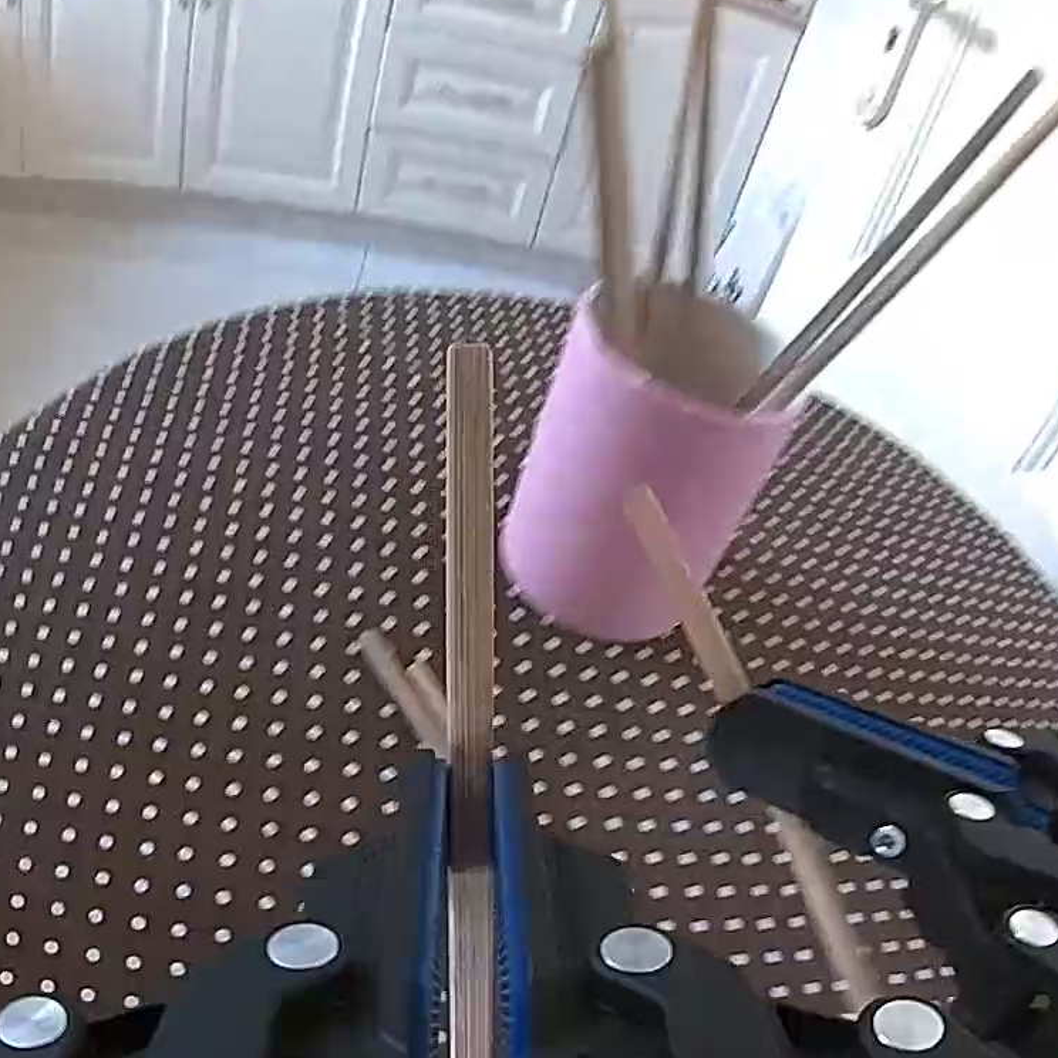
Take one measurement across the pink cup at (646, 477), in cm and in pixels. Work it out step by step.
Real span ≈ 12.6 cm
Opposite edges: (590, 637), (709, 303)
Span in the image = √((709 − 590)² + (637 − 303)²) = 355 px
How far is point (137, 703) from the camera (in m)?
0.263
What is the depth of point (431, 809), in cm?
10.3
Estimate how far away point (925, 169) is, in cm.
67.0
